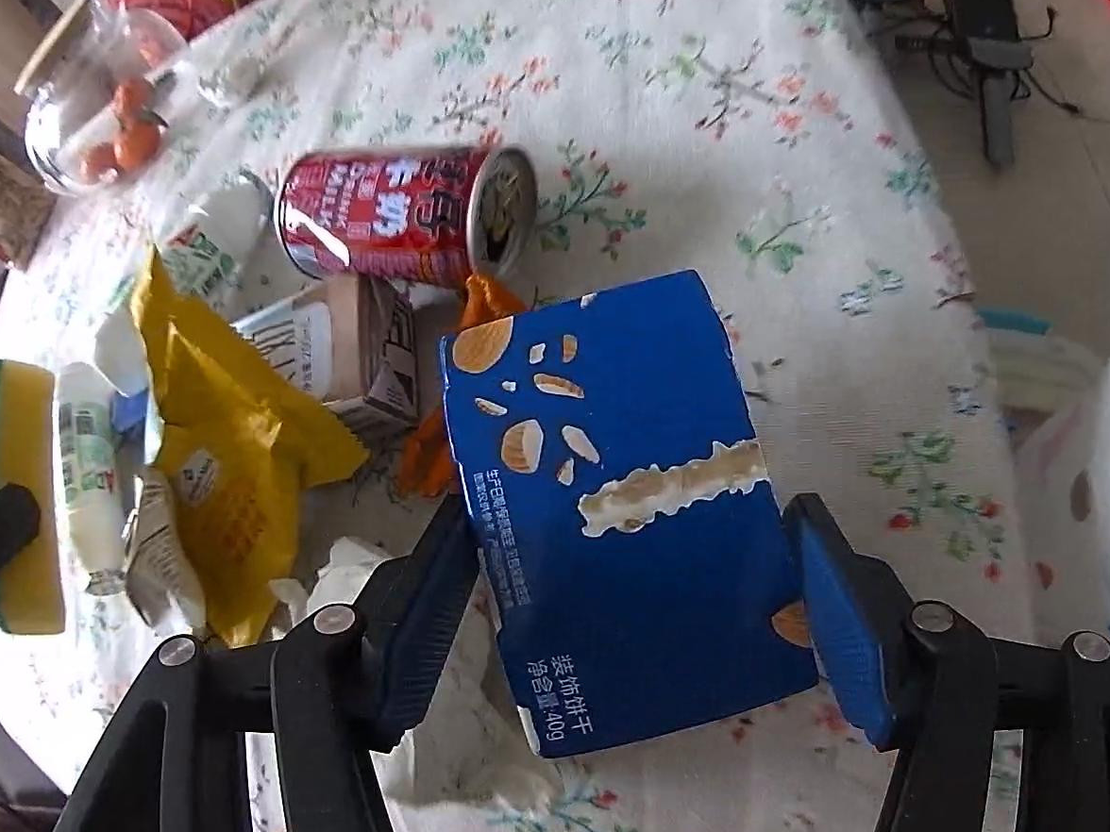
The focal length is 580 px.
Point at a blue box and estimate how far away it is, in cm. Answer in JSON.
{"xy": [638, 584], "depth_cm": 10.3}
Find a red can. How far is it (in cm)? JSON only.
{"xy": [402, 213], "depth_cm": 16.0}
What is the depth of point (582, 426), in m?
0.11
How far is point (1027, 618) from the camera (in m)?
0.13
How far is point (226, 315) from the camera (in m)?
0.22
